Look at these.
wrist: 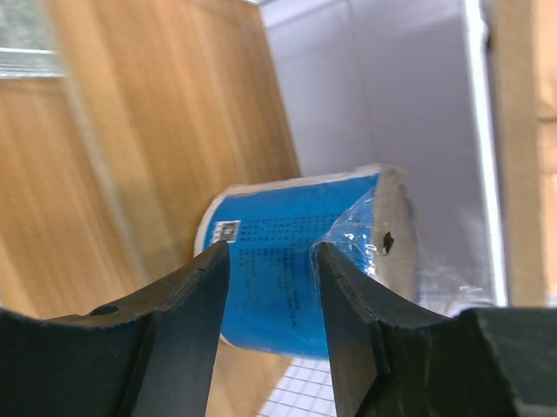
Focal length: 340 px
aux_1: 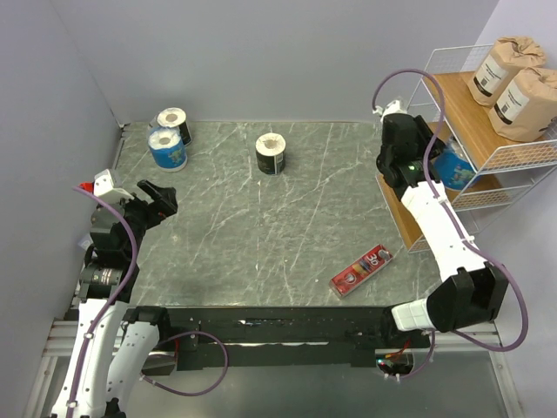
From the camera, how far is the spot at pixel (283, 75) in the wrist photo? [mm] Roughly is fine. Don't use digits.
three hundred fifty-nine millimetres

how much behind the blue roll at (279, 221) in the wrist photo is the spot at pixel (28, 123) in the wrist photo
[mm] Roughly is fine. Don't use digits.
one hundred seventy-three millimetres

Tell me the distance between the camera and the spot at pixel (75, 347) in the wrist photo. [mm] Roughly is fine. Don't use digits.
forty-seven millimetres

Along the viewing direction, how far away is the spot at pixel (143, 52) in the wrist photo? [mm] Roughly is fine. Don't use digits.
one hundred eighty-six millimetres

